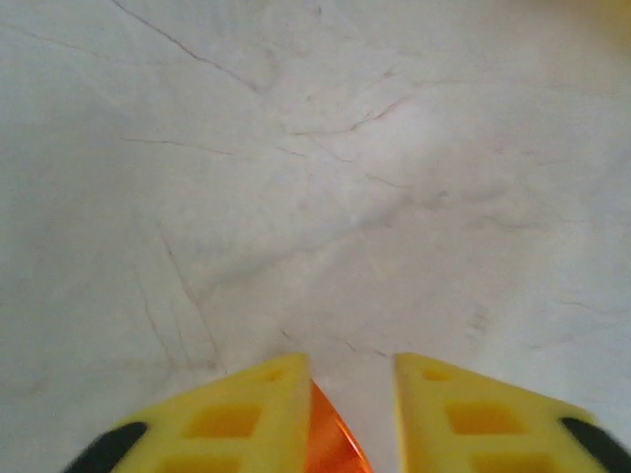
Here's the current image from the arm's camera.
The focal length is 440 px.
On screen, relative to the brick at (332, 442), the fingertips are higher.
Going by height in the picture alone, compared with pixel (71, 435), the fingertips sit higher.
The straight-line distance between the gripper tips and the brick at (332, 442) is 0.8 in.
